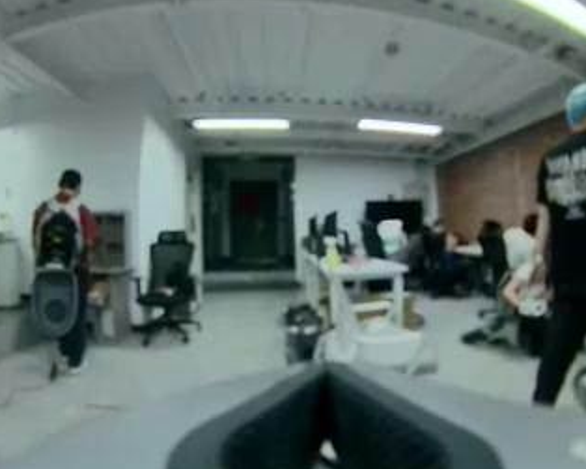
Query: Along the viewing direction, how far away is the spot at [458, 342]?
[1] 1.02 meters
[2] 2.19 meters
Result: [2]
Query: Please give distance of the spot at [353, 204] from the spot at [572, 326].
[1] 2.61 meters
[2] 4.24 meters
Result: [2]
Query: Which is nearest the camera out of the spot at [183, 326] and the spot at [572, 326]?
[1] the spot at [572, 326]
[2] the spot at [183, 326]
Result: [1]
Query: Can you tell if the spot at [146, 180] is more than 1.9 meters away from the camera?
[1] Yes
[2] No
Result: [1]
